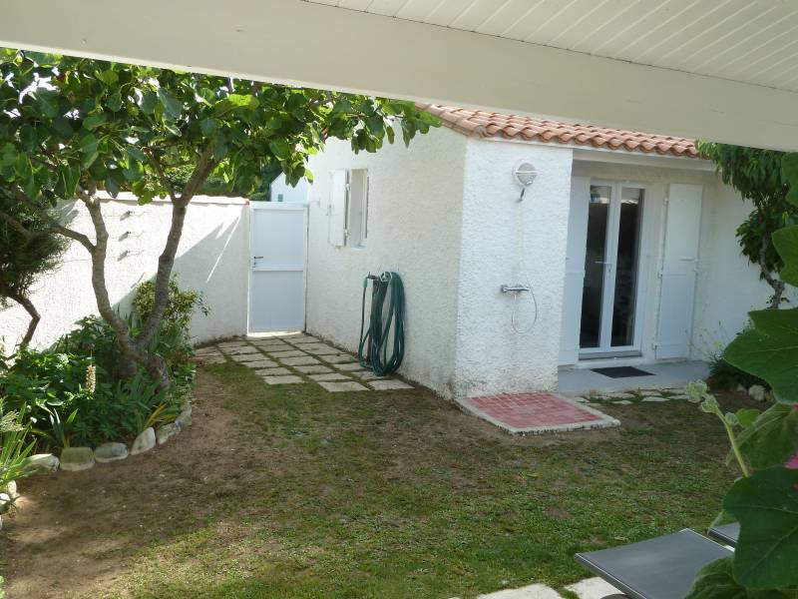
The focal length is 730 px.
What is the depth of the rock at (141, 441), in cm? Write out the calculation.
Opposite edges: (130, 454), (155, 433)
Physical span ≈ 27.5 cm
Span in pixels = √((155 - 130)² + (454 - 433)²) = 33 px
Distance from the camera = focal length · physical span / span in pixels = 730 · 27.5 / 33 = 608.3 cm
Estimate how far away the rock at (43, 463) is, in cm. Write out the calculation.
Opposite edges: (27, 464), (59, 464)
Physical span ≈ 25.2 cm
Span in pixels = 59 - 27 = 32 px
Distance from the camera = focal length · physical span / span in pixels = 730 · 25.2 / 32 = 574.9 cm
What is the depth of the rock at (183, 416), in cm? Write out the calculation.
Opposite edges: (191, 405), (178, 430)
Physical span ≈ 27.2 cm
Span in pixels = √((191 - 178)² + (430 - 405)²) = 28 px
Distance from the camera = focal length · physical span / span in pixels = 730 · 27.2 / 28 = 709.1 cm
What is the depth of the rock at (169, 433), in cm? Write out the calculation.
Opposite edges: (156, 442), (179, 426)
Physical span ≈ 25.5 cm
Span in pixels = √((179 - 156)² + (442 - 426)²) = 28 px
Distance from the camera = focal length · physical span / span in pixels = 730 · 25.5 / 28 = 664.8 cm
